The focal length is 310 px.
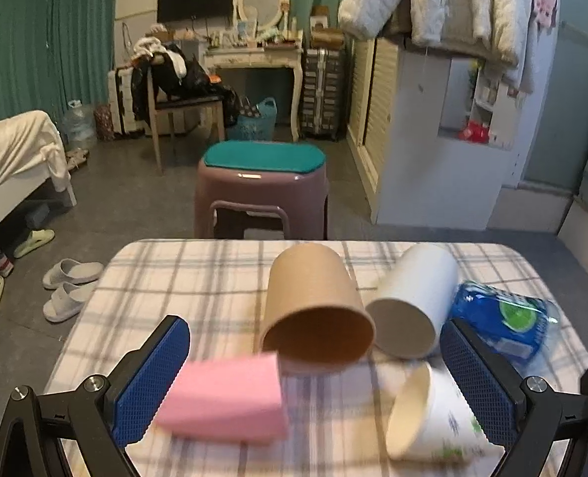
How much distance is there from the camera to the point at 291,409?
220 millimetres

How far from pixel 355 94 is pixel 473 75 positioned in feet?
3.549

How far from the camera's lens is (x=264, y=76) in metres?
2.167

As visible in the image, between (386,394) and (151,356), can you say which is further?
(386,394)

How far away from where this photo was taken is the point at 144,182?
1.671 m

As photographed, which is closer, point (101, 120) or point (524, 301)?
point (524, 301)

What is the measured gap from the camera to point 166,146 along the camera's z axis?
2.167m

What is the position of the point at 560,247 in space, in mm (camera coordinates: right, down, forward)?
(1492, 62, 1237)

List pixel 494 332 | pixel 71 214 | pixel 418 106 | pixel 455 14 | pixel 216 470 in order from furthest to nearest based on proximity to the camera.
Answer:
1. pixel 71 214
2. pixel 418 106
3. pixel 455 14
4. pixel 494 332
5. pixel 216 470

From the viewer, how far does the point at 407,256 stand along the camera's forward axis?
284 millimetres

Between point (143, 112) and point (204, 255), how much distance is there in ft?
5.305

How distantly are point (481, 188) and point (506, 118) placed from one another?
36.5 cm

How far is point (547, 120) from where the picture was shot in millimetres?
1003

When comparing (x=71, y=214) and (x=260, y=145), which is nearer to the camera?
(x=260, y=145)

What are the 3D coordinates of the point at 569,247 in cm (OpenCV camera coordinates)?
(155.5, 6.3, 121.0)

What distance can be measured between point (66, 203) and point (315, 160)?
1519 millimetres

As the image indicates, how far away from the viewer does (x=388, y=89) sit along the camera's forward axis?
1263 millimetres

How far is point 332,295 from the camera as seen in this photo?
210 mm

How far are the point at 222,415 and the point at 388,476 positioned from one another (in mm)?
131

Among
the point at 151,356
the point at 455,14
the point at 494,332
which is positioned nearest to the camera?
the point at 151,356

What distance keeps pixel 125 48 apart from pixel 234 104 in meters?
1.796

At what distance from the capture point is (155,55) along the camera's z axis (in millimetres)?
1302

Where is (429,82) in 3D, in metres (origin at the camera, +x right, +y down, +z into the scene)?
(0.497, -0.585, 0.951)
